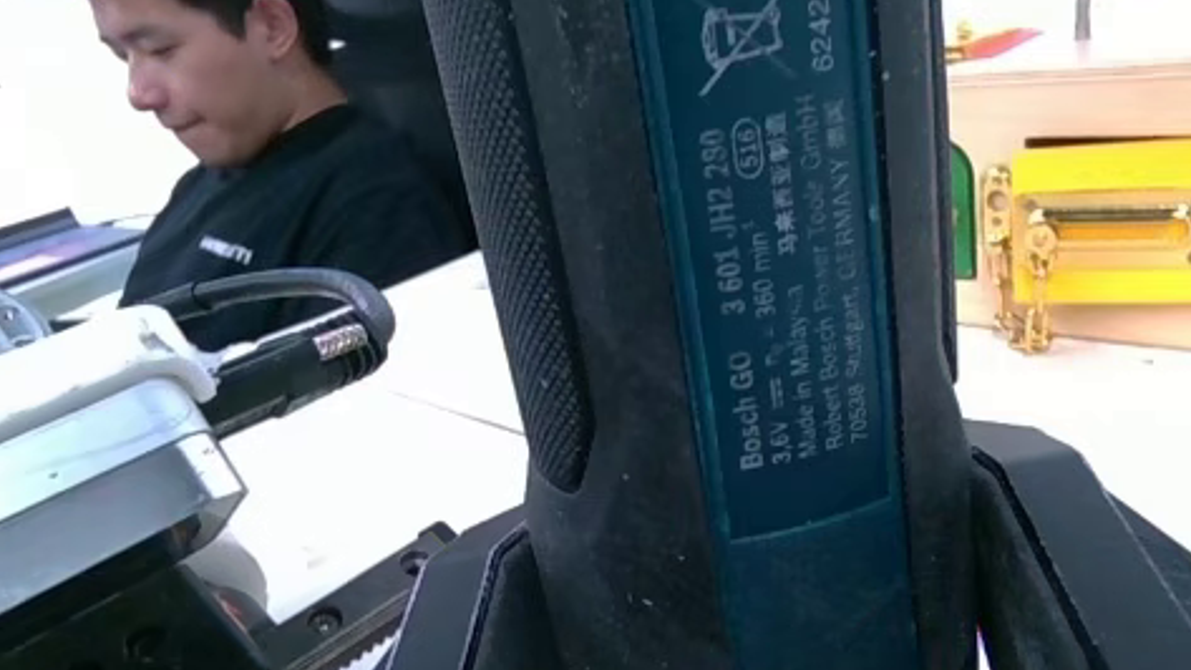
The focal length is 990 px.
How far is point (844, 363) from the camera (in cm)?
6.7
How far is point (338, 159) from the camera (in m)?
0.919
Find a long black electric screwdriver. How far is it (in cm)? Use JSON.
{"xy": [688, 41], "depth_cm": 6.0}
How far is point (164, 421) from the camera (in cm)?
12.5
